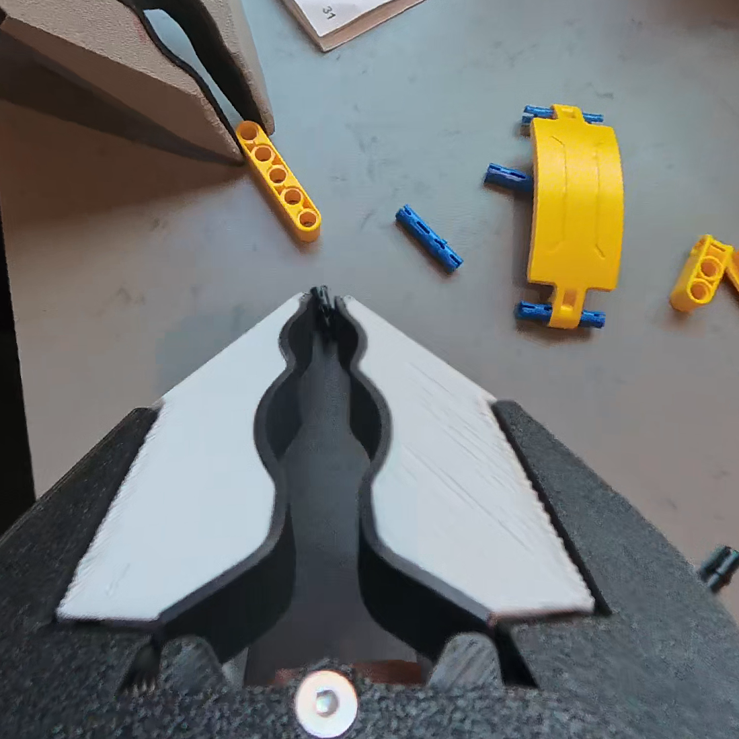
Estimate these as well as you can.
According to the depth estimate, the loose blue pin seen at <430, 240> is 15.7 cm from the camera.
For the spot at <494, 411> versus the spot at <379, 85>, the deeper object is the spot at <379, 85>.
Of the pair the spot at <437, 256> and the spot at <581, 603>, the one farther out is the spot at <437, 256>.
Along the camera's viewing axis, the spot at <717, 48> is 19.0 cm out.
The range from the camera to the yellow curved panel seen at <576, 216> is 15.3 cm.
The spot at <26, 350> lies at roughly 14.2 cm from the camera.
